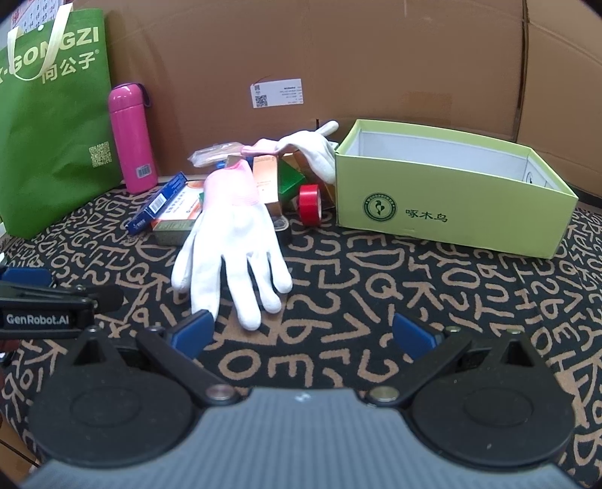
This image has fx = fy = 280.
I need to know which is nearer the camera, the point at (439, 313) or the point at (370, 147).
A: the point at (439, 313) B: the point at (370, 147)
A
Need depth of the point at (477, 55) from the camera.
A: 11.0 in B: 5.3 in
A
The point at (111, 147): how much farther than the point at (485, 79)?
A: 4.4 in B: 7.0 in C: 2.7 in D: 11.2 in
A
Which is at a greater distance from the camera, the point at (446, 316) or the point at (271, 112)?
A: the point at (446, 316) B: the point at (271, 112)
B
dist the point at (271, 112) to the point at (111, 147)?
A: 4.0 in B: 12.3 in C: 7.0 in D: 2.3 in
B
The point at (446, 316) is how far from the point at (477, 55)?
A: 111.5 in B: 56.9 in C: 29.0 in D: 14.8 in
D
